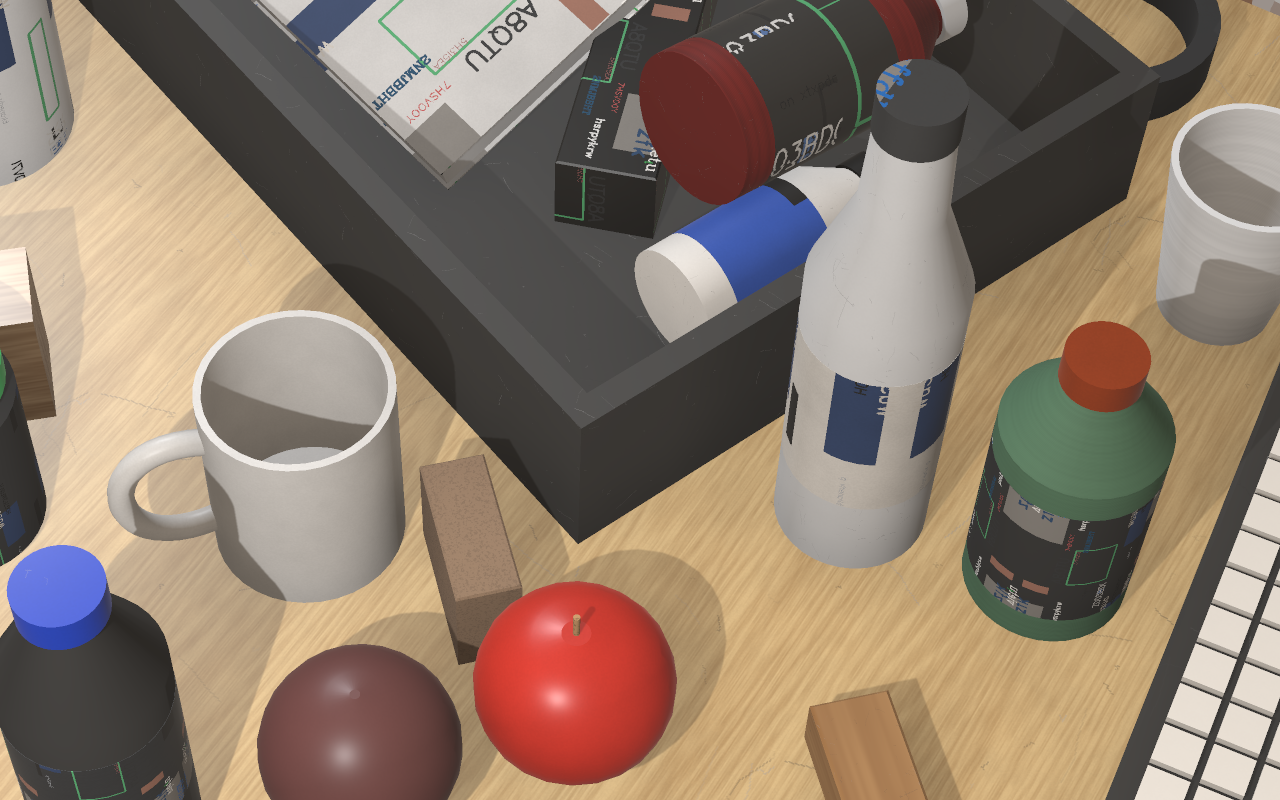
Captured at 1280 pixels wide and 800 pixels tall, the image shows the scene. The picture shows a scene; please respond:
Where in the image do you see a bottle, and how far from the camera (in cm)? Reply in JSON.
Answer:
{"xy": [779, 86], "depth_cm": 99.3}

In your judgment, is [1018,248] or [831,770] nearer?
[831,770]

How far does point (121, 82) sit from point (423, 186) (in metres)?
0.149

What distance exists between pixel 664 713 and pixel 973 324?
253 mm

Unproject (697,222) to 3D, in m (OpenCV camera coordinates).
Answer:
(0.023, -0.072, 1.018)

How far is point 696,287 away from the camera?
994mm

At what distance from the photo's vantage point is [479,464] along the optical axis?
3.095 ft

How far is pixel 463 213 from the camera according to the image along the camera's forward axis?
107.4 centimetres

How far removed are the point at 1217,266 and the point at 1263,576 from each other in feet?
0.419

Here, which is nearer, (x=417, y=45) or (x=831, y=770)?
(x=831, y=770)

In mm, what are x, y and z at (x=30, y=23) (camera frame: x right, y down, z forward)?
(-247, -152, 1022)

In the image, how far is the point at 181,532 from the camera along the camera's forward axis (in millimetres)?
947

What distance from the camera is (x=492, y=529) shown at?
3.037 feet

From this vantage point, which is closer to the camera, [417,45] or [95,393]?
[95,393]

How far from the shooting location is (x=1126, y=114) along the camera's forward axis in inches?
40.96

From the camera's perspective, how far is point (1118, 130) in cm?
104.6

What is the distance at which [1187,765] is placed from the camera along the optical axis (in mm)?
909

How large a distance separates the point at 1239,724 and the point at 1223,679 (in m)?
0.019
